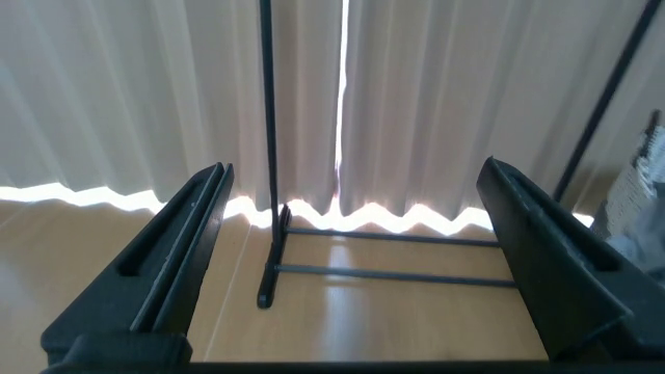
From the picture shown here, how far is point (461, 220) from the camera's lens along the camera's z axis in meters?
1.155

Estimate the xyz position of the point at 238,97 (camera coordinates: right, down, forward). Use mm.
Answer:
(-259, -255, 1001)

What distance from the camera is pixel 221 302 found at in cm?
89.6

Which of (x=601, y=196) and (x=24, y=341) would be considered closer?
(x=24, y=341)

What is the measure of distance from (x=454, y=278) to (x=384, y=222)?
291 mm

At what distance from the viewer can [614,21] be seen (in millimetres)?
815

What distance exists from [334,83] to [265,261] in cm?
54.7

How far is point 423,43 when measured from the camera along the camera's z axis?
848mm

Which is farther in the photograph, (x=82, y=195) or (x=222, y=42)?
(x=82, y=195)

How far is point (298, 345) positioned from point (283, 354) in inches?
1.65

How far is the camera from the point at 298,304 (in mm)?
897

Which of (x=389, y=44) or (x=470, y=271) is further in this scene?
(x=470, y=271)

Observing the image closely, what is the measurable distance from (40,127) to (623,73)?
5.165ft

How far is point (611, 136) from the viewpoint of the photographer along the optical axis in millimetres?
976

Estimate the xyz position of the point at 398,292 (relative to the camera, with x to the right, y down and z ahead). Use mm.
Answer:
(196, 298, 935)

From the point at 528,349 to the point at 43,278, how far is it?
1299mm

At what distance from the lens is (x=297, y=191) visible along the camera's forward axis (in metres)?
1.173

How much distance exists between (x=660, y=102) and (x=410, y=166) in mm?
679

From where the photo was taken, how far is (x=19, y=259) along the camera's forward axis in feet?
3.316

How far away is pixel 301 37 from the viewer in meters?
0.900

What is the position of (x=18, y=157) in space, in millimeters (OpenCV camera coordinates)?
(-1061, -90, 1174)
